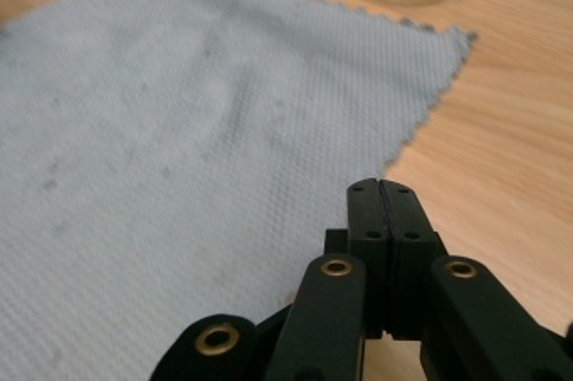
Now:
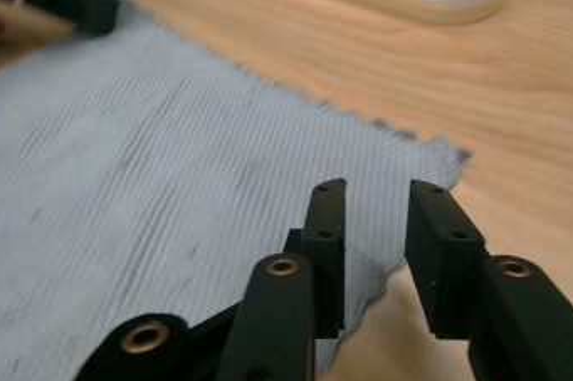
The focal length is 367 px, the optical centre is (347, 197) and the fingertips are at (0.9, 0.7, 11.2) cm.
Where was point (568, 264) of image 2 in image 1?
[481, 210]
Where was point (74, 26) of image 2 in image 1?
out of view
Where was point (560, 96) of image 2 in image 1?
[496, 71]
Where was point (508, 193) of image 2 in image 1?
[437, 151]
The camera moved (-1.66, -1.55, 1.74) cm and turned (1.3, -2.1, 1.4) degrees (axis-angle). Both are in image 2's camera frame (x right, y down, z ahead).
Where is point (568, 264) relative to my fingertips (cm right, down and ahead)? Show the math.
Same point in image 1: (481, 210)
Lens distortion: small
Without the rotation = (481, 210) rotated by (-1.3, 2.1, -1.4) degrees = (497, 215)
Shift in x = 497 - 568 = -71 px
Pixels from centre = 497 - 347 = 150 px
Depth = (focal length × move right - pixels from centre × move ahead) / shift = (367 × (-1.66) - 150 × 1.74) / (-71) = (-609.22 - 261) / (-71) = -870.22 / (-71) = 12.3 cm
Right of the camera = (x - centre x) × depth / focal length = (568 - 347) × 12.3 / 367 = 7.4 cm
Down from the camera = (y - centre y) × depth / focal length = (264 - 197) × 12.3 / 367 = 2.2 cm
From the fingertips = (right, down, depth) - fingertips = (7.4, 2.2, 12.3) - (0.9, 0.7, 11.2) = (6.5, 1.5, 1.1) cm
Would the fingertips close on that exact spot? no
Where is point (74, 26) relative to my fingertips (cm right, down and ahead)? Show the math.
Same point in image 1: out of view, so can't triangulate
Depth ≈ 20.9 cm
Right of the camera ≈ -15.7 cm
Down from the camera ≈ -9.9 cm
From the fingertips = (right, down, depth) - fingertips = (-15.7, -9.9, 20.9) - (0.9, 0.7, 11.2) = (-16.6, -10.6, 9.7) cm
Would the fingertips close on that exact spot? no
